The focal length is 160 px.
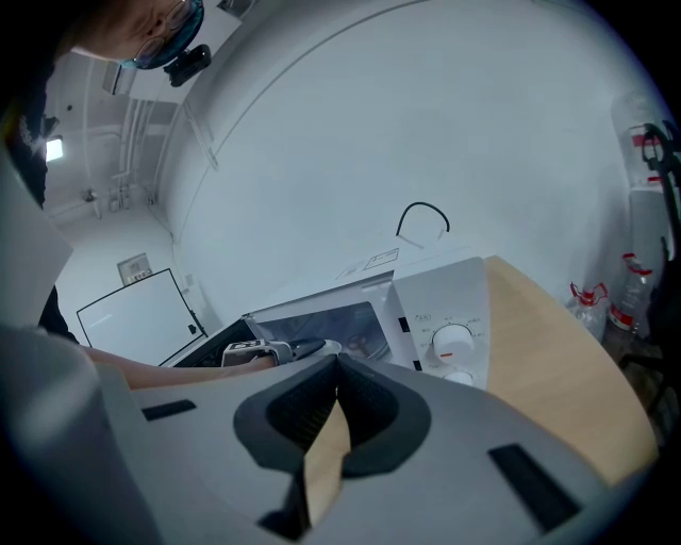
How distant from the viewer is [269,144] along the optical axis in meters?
0.694

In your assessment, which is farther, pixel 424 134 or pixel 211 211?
pixel 211 211

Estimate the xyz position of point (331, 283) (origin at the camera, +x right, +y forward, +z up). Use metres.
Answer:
(-0.011, 0.217, -0.015)

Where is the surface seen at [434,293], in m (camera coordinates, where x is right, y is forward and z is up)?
(0.080, 0.123, -0.017)

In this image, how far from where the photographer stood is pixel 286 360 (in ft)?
0.722

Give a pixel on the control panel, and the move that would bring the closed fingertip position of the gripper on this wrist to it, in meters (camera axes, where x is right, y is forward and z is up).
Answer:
[452,331], offset (0.109, 0.016, 0.000)

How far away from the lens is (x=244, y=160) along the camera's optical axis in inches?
30.92

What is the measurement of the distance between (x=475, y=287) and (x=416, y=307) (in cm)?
5.2

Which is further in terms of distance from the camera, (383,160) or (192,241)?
(192,241)

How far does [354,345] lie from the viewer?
379 mm

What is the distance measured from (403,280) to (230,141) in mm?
1348

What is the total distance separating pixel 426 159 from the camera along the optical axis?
1.628 ft

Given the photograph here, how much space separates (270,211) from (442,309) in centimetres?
94.4

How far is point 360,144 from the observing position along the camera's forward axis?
0.561 m

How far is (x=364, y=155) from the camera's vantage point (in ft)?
1.889

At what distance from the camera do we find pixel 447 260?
119 millimetres

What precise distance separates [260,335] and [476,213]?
81.7 cm
